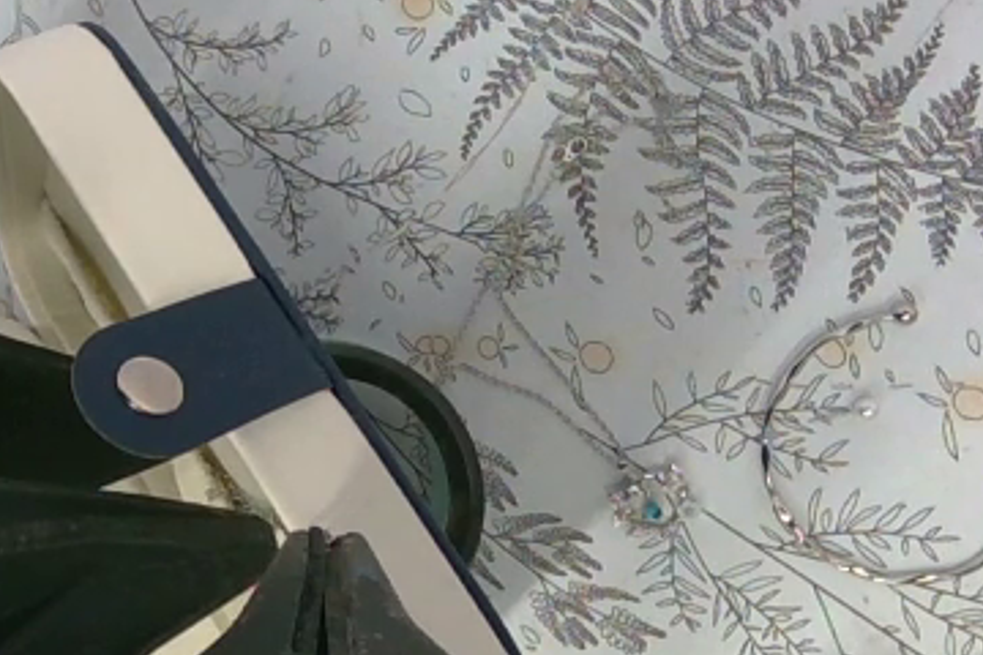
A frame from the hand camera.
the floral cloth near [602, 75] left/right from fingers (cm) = right by 7
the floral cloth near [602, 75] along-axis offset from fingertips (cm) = 16
